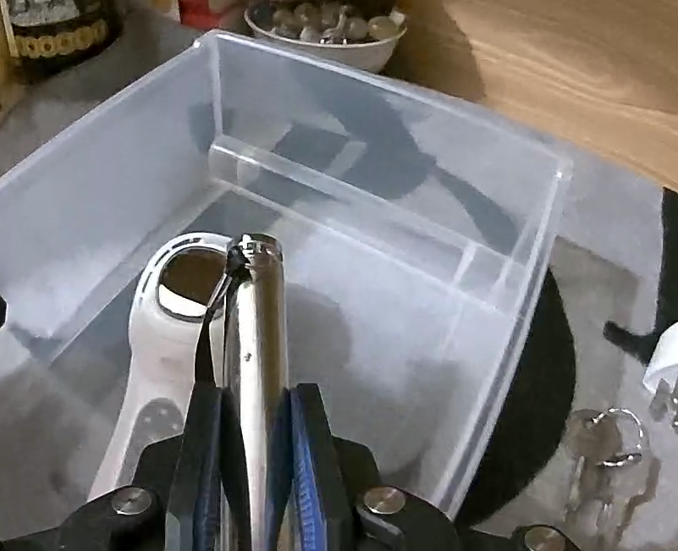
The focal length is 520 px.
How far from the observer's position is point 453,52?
0.358 meters

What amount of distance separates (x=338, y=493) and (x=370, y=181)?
0.544ft

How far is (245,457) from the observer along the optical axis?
0.104 metres

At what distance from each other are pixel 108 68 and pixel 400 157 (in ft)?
0.643

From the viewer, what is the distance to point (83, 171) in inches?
6.75

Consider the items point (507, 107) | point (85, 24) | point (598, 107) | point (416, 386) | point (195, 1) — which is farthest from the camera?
point (507, 107)

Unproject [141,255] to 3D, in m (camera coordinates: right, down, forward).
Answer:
(-0.086, -0.009, 0.219)

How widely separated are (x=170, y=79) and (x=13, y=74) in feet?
0.782

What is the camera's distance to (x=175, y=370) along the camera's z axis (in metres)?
0.152

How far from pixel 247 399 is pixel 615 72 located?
34.0 centimetres

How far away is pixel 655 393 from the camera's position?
20.1 cm

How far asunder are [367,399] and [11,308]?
0.136m

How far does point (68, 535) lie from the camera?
63 millimetres

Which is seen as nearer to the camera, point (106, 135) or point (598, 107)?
point (106, 135)

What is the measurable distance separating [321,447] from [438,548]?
33 mm

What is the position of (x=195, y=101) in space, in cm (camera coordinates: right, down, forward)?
(-6.2, -7.7, 21.6)

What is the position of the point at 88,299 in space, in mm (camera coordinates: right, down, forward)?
(-104, 10, 200)

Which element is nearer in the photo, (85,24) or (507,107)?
(85,24)

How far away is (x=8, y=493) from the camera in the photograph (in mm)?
143

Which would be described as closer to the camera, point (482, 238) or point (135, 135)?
point (135, 135)

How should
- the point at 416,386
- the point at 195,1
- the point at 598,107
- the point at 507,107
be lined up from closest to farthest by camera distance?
the point at 416,386
the point at 195,1
the point at 598,107
the point at 507,107

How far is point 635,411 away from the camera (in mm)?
199

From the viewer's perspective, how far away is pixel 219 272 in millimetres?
171
